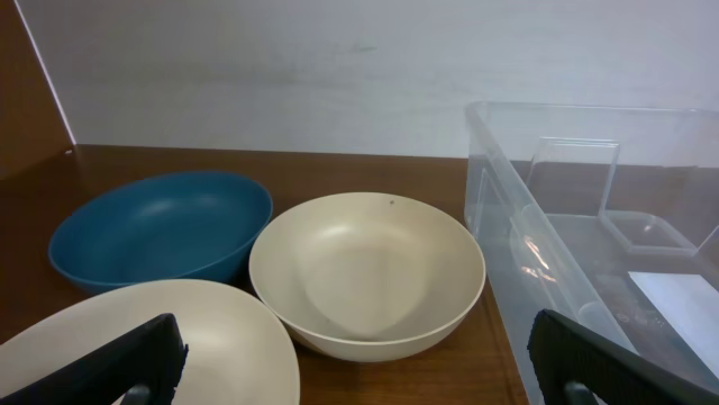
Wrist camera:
Input: what is distance of the spot at (166, 254) to the camera
Use millimetres.
Output: approx. 386mm
Input: Distance from the spot at (216, 278) to the spot at (228, 277)? Use millimetres.
Output: approx. 14mm
Input: Distance, the spot at (166, 254) to the spot at (390, 225)? Use millimetres.
Output: approx. 241mm
Input: Along the optical axis, what's the offset from the spot at (228, 277) to the spot at (123, 153)? Use millimetres.
Output: approx. 292mm
